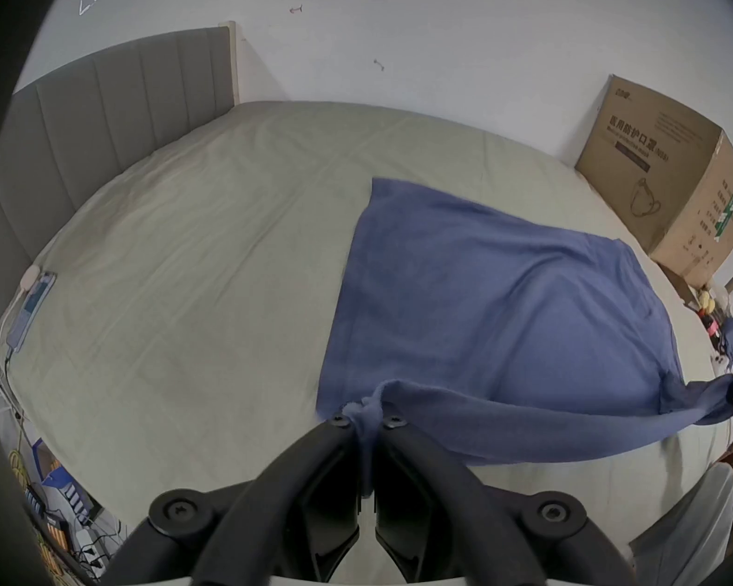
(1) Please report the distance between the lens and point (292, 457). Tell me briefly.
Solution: Looking through the camera, point (292, 457) is about 2.6 in away.
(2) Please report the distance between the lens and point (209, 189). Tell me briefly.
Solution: Looking through the camera, point (209, 189) is about 14.9 in away.
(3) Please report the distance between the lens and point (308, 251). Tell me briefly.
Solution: Looking through the camera, point (308, 251) is about 11.9 in away.
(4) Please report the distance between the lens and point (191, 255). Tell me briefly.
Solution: Looking through the camera, point (191, 255) is about 11.1 in away.
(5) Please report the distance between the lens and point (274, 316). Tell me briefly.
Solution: Looking through the camera, point (274, 316) is about 9.7 in away.
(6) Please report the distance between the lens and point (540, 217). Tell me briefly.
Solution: Looking through the camera, point (540, 217) is about 17.2 in away.
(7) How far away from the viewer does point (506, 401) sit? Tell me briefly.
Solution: The depth of point (506, 401) is 8.2 in.
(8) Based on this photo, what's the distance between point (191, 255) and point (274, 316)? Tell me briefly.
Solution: Point (191, 255) and point (274, 316) sit about 6.1 in from each other.
